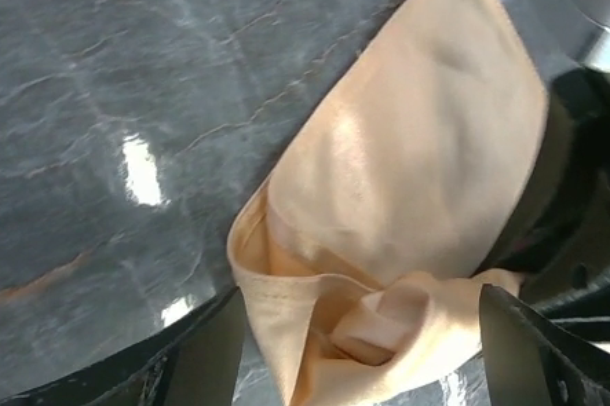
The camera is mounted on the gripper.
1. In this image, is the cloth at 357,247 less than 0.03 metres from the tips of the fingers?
no
